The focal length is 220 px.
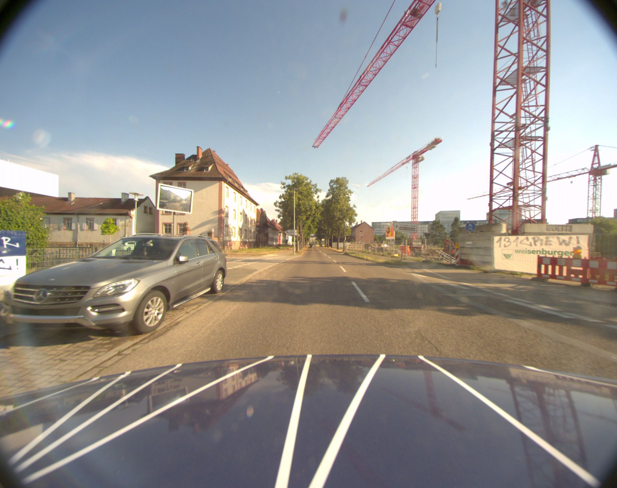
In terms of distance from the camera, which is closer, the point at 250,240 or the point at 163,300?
the point at 163,300

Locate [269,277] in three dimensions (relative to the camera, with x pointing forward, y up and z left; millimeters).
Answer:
(10863, -1526, 1999)

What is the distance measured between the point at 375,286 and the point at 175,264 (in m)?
6.58

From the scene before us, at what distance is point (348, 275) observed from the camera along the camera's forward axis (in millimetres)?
10861

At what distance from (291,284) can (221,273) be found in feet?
9.69

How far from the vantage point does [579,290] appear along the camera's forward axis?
791cm

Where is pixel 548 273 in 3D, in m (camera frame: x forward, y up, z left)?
(9.26, -1.14, -10.21)

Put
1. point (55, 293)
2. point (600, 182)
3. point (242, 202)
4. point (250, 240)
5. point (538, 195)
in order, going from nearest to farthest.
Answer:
point (55, 293)
point (538, 195)
point (242, 202)
point (250, 240)
point (600, 182)

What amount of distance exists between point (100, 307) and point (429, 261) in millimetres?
19750

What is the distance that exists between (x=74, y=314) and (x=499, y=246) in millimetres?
15455

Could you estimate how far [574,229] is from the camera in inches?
491

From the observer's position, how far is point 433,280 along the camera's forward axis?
32.0ft

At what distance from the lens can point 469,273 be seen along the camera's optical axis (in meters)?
11.8

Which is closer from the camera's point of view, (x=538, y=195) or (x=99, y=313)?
(x=99, y=313)

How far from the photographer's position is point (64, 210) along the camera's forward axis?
116ft

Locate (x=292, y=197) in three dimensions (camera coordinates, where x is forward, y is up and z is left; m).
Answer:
(32.07, 7.20, 2.56)

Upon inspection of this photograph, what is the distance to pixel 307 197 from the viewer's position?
3555 cm

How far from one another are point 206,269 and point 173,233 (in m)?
35.0

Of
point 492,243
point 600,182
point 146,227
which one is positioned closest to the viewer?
point 492,243

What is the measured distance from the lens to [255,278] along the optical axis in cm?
1009

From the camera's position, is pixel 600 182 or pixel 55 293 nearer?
pixel 55 293

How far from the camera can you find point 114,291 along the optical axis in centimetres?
329

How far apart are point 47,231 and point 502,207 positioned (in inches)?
981
